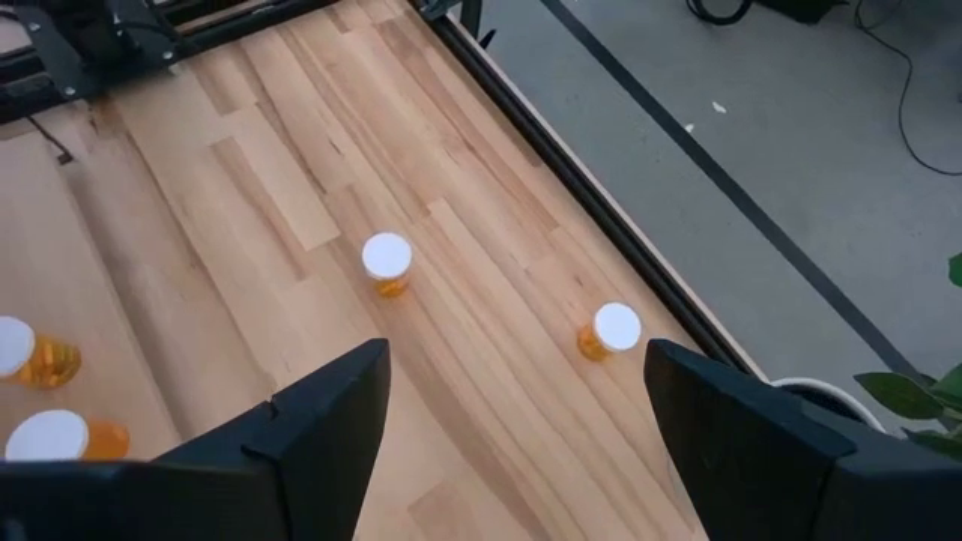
If the goal is clearance from the white cap located at column 385, row 254, is the correct sideways move for the gripper right or left?
right
Is the end effector positioned to the left of the white plant pot located at column 813, row 385?
yes
The white cap located at column 385, row 254 is the destination. Which way should the orange bottle located at column 57, row 436 be pushed: left or right?
right
